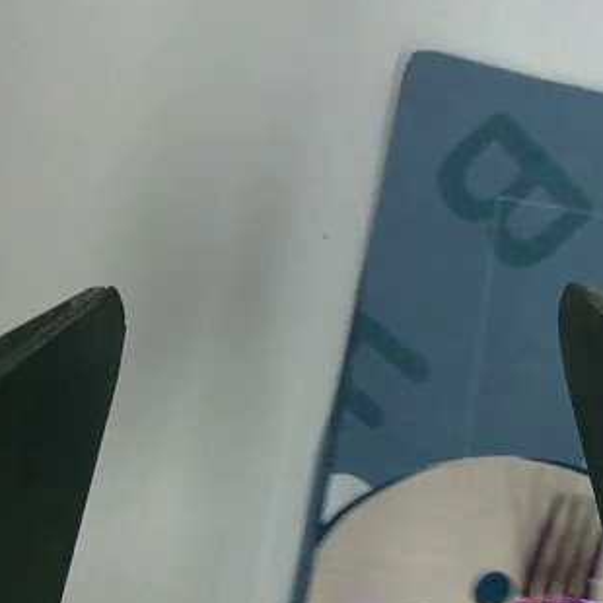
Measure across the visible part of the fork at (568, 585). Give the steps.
True span ~ 2.5 cm
Edge pixels: (524, 579), (593, 589)
Span in the image = sqrt((593 - 524)**2 + (589 - 579)**2) = 70 px
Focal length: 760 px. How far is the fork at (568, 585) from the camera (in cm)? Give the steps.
Depth = focal length * true span / span in the image = 760 * 2.5 / 70 = 27.1 cm
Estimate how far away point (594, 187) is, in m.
0.303
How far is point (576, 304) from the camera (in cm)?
13.9
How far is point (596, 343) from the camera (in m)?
0.128
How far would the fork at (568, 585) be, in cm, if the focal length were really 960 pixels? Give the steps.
Depth = focal length * true span / span in the image = 960 * 2.5 / 70 = 34.3 cm
